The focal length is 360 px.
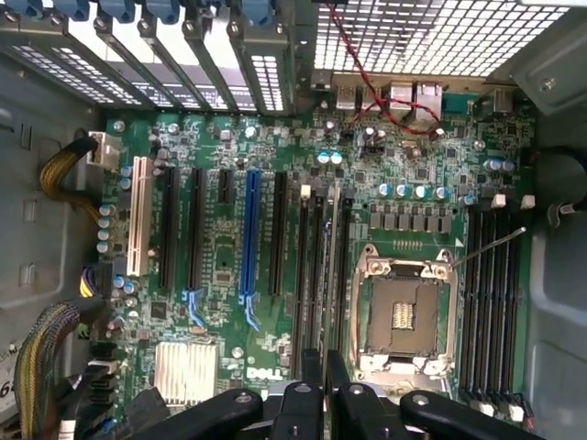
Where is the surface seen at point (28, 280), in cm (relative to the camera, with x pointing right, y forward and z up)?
(-15.7, 21.3, -3.3)

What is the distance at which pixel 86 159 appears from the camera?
0.845ft

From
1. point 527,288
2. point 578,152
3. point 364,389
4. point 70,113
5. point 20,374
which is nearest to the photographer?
point 364,389

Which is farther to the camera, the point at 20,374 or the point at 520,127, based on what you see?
the point at 520,127

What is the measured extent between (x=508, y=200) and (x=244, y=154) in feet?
0.635

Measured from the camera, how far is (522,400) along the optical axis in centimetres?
25.7

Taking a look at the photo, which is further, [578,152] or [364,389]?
[578,152]

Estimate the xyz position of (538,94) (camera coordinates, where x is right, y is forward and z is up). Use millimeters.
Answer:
(144, 209, 76)

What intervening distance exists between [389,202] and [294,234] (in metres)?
0.074

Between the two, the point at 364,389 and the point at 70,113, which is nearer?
the point at 364,389

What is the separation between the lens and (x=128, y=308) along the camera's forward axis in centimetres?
27.3

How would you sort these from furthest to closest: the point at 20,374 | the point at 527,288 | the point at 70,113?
the point at 527,288
the point at 70,113
the point at 20,374

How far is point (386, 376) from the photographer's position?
260 millimetres

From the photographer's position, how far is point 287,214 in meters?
0.271

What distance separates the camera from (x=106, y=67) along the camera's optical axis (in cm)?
20.0

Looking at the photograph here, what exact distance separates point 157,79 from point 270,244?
13.3 cm

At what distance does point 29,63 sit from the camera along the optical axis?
0.195 meters

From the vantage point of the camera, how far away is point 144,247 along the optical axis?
26.3 cm

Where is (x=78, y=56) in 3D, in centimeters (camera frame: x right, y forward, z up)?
(-11.1, 18.6, 8.7)

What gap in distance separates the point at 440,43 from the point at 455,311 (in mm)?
183

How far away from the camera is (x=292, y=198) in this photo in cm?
27.1

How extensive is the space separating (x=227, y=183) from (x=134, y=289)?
0.343 feet

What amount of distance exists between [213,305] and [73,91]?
0.176 meters
